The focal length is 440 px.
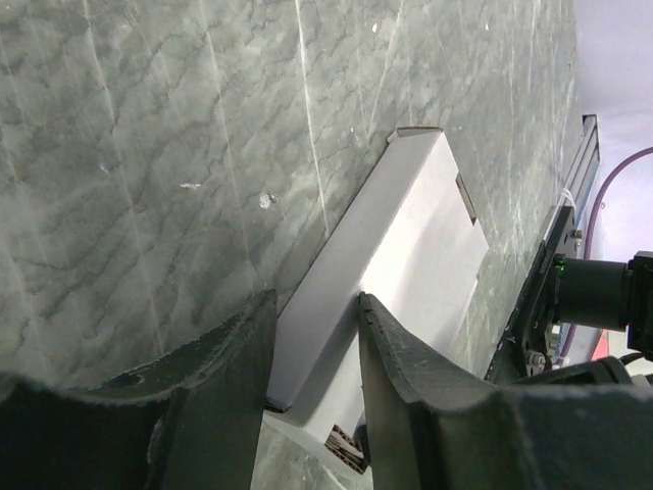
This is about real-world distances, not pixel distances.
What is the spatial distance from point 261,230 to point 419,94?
125 millimetres

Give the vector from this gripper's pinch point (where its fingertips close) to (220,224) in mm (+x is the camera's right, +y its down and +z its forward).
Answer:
(-28, -25, -12)

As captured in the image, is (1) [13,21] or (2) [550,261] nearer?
(1) [13,21]

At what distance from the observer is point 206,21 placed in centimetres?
12.9

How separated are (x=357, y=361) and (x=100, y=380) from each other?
8.0 centimetres

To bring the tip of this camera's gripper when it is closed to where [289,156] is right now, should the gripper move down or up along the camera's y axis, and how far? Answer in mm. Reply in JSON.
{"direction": "up", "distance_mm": 50}

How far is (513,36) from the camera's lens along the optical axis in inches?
12.85

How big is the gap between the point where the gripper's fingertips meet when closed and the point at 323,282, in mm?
13

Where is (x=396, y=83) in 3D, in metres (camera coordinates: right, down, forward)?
(0.033, -0.076, 0.207)

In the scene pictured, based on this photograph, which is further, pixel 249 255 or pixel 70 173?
pixel 249 255

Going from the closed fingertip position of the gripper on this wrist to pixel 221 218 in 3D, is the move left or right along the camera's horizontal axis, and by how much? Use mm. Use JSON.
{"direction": "left", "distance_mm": 28}

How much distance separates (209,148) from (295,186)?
0.123 feet

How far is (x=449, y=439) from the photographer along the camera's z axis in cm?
4.6

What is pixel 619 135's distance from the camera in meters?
0.58

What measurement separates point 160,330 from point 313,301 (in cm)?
5.3

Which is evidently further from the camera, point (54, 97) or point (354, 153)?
point (354, 153)

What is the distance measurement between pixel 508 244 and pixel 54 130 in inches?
12.62

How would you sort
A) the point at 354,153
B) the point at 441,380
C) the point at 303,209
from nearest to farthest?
the point at 441,380 → the point at 303,209 → the point at 354,153

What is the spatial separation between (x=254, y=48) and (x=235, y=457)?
0.393ft

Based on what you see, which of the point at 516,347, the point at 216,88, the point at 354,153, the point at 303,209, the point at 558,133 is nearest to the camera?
the point at 216,88

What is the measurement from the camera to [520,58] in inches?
13.40

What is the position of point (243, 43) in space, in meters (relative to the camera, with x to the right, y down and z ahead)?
(-0.026, -0.064, 0.139)

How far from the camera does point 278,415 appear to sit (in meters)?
0.14

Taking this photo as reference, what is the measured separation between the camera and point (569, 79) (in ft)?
1.54

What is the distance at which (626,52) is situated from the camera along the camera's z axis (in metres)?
0.51

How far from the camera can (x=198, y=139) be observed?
0.424 feet

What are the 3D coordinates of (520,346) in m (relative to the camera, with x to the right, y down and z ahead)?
(0.159, 0.083, 0.357)
